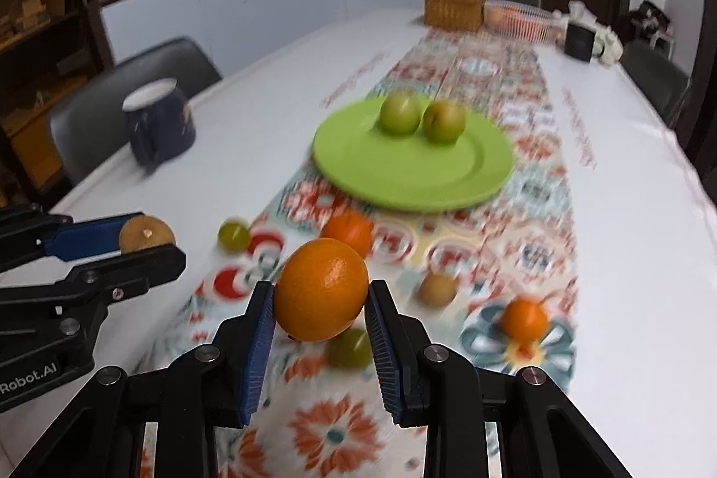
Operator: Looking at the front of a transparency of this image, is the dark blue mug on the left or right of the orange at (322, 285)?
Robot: Left.
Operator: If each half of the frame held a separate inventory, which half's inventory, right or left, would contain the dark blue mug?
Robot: Left.
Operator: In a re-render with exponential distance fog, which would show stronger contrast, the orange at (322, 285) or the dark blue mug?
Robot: The orange.
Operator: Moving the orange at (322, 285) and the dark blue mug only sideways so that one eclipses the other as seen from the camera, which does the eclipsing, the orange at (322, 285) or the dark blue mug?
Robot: The orange.
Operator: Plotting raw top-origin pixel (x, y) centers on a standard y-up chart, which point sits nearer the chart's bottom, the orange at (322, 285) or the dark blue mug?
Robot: The dark blue mug.
